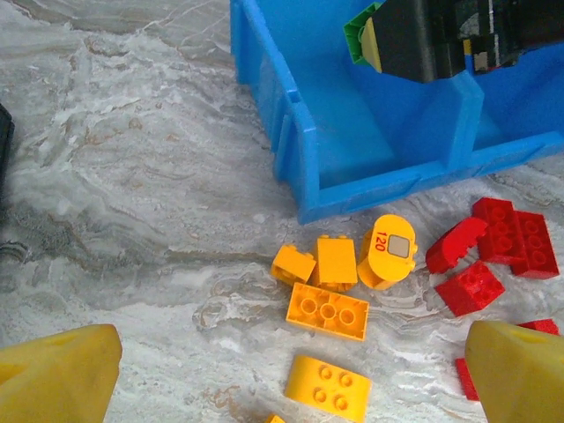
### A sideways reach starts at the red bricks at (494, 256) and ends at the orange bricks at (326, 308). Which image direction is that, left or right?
left

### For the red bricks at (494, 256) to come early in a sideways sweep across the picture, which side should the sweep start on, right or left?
right

